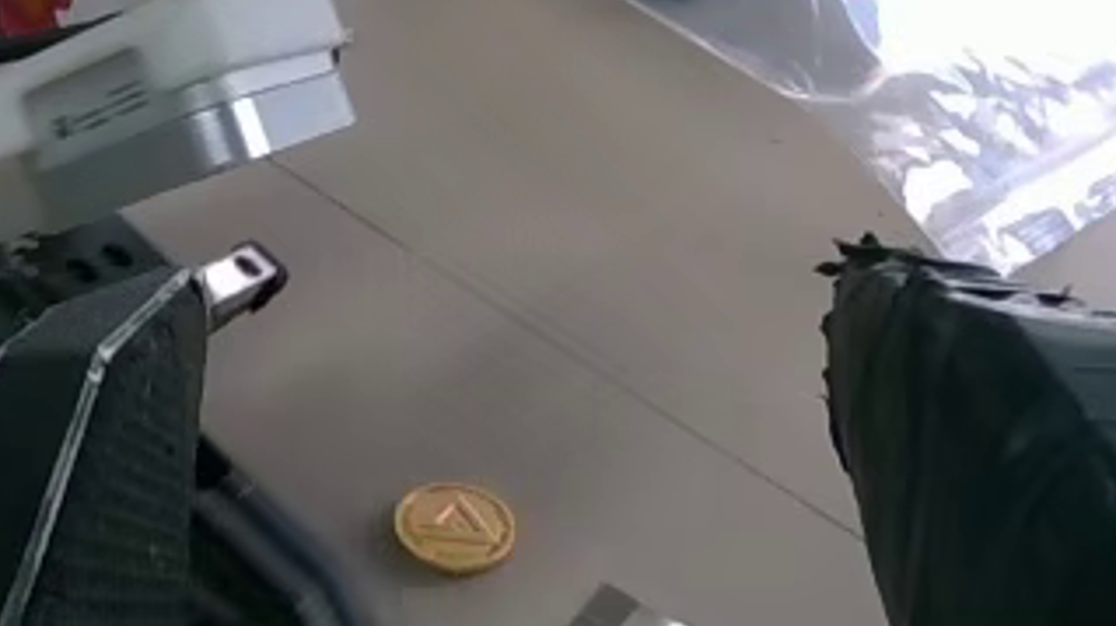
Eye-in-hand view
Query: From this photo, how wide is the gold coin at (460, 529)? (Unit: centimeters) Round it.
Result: 2 cm wide.
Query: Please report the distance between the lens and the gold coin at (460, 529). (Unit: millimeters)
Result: Approximately 261 mm.
